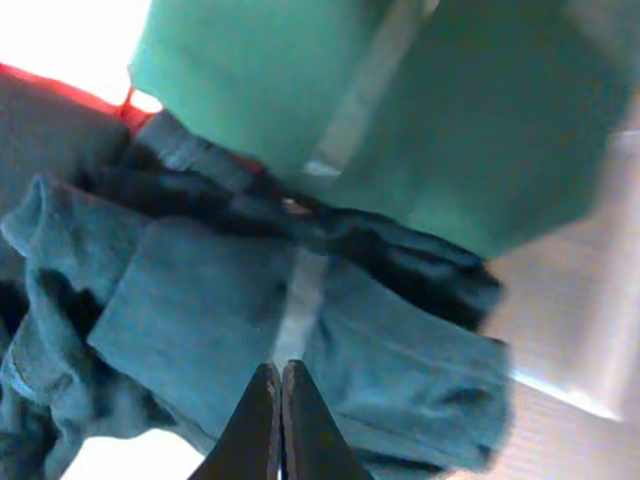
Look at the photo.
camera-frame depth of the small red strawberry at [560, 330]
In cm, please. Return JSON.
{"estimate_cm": null}
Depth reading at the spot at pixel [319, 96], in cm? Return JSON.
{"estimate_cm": 14.9}
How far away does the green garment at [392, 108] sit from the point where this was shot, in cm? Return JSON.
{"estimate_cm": 15.7}
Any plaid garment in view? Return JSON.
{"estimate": false}
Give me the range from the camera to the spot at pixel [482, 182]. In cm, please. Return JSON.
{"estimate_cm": 16.9}
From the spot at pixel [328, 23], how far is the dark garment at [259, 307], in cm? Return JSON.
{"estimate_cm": 9.7}
